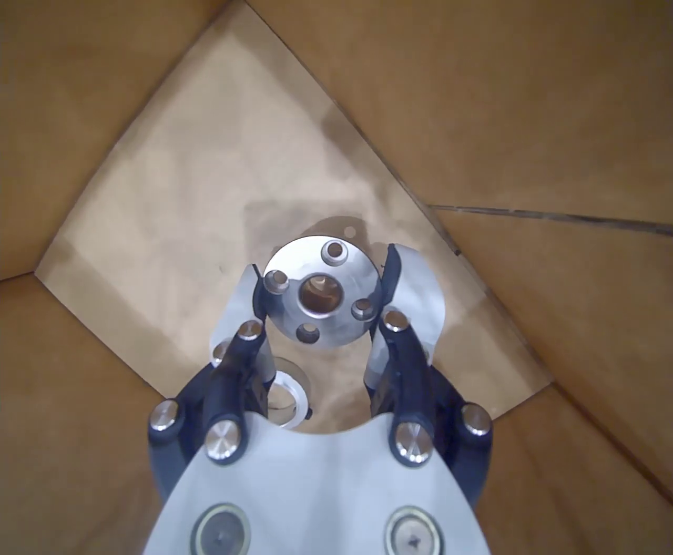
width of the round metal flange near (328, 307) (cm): 5
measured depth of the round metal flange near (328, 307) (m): 0.11
